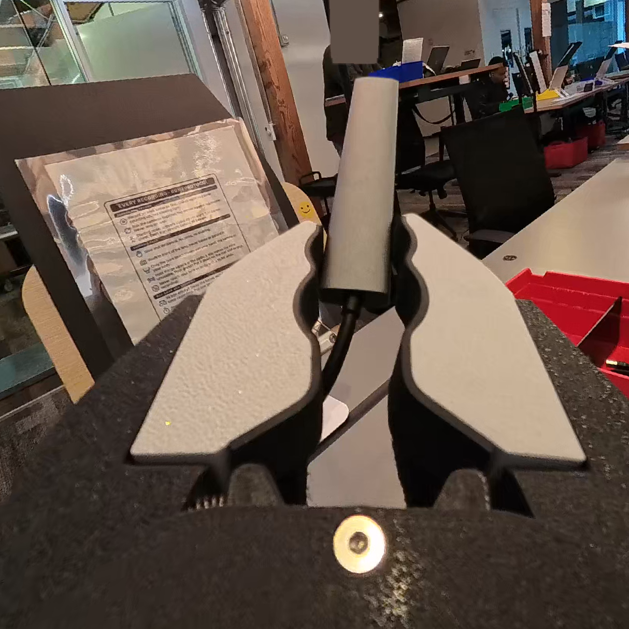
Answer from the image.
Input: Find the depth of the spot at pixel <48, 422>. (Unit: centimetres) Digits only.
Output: 236.2
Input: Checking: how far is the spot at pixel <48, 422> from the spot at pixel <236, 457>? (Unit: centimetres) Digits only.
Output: 266.0
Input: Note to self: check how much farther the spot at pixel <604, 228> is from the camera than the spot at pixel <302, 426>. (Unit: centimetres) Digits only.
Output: 94.3
